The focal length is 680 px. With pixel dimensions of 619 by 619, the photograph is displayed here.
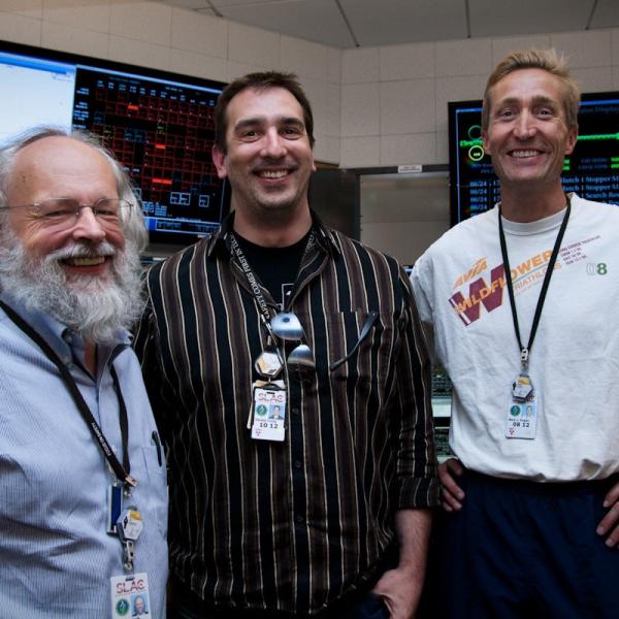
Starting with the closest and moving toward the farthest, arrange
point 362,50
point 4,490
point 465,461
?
point 4,490
point 465,461
point 362,50

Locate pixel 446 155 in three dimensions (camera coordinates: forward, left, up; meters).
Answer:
(3.83, -0.77, 0.87)

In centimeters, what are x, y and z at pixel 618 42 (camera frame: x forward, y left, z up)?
(369, -167, 144)

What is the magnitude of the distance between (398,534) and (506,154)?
947 millimetres

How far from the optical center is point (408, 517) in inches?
61.7

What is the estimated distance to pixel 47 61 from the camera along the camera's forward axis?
9.89ft

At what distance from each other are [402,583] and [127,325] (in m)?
0.81

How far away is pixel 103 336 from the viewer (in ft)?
4.45

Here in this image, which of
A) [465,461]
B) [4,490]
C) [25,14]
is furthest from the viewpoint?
[25,14]

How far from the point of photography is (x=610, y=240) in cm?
160

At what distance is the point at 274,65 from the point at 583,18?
1659 millimetres

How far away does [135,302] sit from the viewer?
150 cm

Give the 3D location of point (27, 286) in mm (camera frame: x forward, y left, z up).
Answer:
(1301, 537, 44)

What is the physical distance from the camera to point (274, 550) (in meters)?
1.37

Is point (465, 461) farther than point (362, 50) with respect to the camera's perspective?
No

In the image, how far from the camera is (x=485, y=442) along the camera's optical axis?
5.13 feet

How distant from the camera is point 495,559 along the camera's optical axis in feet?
4.92

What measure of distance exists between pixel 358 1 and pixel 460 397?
2551 mm

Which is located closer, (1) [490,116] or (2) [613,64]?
(1) [490,116]

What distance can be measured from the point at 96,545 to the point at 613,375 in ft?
3.62

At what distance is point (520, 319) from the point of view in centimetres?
160

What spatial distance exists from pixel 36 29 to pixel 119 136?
74 centimetres

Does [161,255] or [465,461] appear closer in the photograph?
[465,461]
